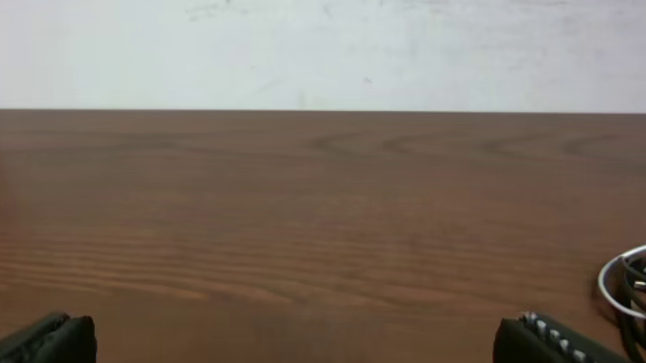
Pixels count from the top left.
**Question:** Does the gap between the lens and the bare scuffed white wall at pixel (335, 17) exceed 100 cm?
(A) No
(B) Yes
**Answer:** A

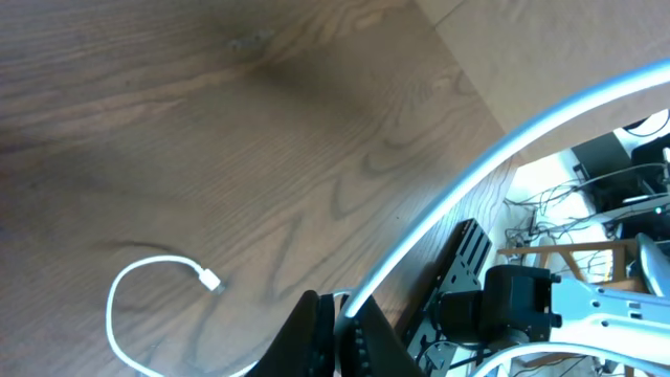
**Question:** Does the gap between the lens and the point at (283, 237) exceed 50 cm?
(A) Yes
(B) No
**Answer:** B

